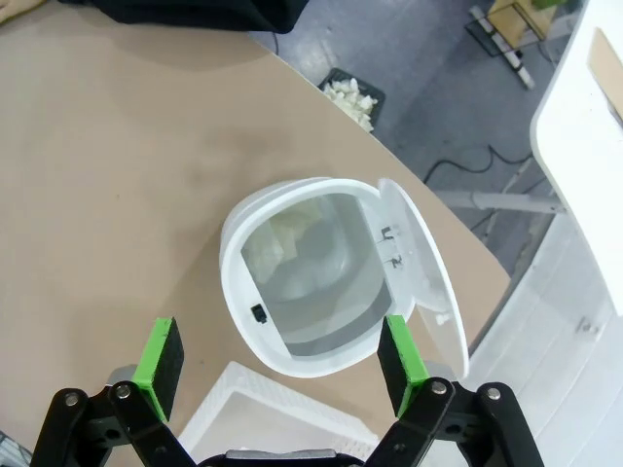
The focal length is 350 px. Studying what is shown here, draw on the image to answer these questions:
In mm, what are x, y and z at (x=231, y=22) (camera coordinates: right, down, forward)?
(-76, -210, 286)

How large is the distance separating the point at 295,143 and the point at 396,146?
1.068m

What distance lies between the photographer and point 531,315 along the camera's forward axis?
136.3cm

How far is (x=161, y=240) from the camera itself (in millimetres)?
324

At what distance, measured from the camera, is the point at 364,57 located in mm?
1229

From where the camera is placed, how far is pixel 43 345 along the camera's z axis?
30.4 centimetres

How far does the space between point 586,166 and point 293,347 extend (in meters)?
0.588

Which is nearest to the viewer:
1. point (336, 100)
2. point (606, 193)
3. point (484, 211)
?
point (606, 193)

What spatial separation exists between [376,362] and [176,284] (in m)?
0.248

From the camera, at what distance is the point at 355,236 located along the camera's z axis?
34.2cm

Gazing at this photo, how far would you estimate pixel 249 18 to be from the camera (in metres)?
0.272

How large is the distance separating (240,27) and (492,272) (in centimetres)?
43.0

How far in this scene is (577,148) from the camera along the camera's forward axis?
0.471 meters

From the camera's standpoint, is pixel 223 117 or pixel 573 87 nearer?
pixel 223 117

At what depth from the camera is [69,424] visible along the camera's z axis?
6.9 centimetres

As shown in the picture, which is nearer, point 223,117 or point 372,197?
point 372,197

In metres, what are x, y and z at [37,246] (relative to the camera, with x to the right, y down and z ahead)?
(-0.283, 0.003, 0.289)

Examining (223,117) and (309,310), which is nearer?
(223,117)

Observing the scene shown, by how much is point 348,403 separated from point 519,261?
1577 millimetres

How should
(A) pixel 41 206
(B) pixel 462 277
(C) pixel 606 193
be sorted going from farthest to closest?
(C) pixel 606 193
(B) pixel 462 277
(A) pixel 41 206

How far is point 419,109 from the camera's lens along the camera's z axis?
132.1 cm

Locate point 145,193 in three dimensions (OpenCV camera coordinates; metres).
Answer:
(-0.159, -0.049, 0.313)

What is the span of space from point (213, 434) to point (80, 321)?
20.0 cm
